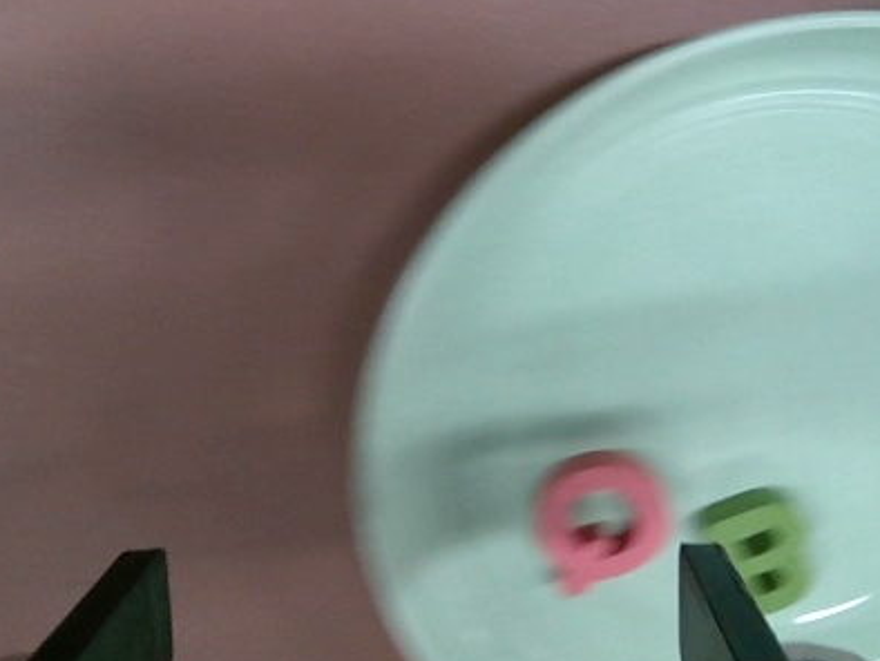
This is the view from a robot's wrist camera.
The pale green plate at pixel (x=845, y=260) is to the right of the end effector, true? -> yes
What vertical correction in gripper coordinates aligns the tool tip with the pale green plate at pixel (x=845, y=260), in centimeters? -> up 5.2
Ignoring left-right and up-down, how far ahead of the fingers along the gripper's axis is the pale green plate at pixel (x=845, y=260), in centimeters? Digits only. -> 4.2
